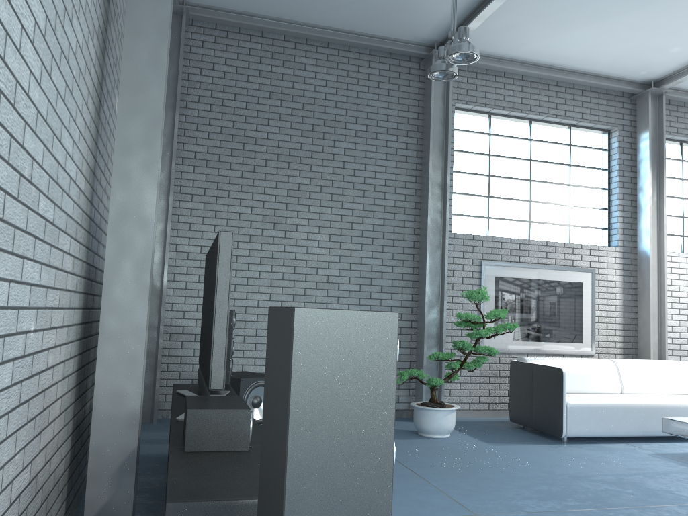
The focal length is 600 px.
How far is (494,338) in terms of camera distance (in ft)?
21.7

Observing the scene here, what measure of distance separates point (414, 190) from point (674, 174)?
374 centimetres

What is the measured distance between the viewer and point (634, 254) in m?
7.24

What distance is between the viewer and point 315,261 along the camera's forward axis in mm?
6161

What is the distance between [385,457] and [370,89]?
18.7 feet

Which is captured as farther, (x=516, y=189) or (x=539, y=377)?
(x=516, y=189)

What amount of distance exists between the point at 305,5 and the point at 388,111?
56.4 inches

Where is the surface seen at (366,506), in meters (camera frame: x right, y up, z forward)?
(0.05, -0.51, 1.22)

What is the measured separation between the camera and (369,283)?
6298mm

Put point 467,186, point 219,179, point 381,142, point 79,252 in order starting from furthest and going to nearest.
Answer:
point 467,186
point 381,142
point 219,179
point 79,252

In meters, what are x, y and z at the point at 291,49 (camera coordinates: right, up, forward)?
(-0.55, 2.20, 6.28)

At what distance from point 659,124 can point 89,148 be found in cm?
680

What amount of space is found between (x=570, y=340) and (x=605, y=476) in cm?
290

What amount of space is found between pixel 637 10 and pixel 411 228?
117 inches

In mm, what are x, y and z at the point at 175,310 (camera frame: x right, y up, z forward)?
(-1623, -509, 5746)

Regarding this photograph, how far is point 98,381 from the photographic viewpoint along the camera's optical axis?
8.66ft

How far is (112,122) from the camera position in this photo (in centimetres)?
342

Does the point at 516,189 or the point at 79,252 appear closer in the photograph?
the point at 79,252

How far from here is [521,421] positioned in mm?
5813

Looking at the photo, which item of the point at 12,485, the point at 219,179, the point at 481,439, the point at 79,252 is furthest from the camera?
the point at 219,179

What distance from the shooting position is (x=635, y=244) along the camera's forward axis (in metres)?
7.25

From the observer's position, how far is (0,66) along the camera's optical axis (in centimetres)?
137

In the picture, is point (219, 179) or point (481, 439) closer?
point (481, 439)
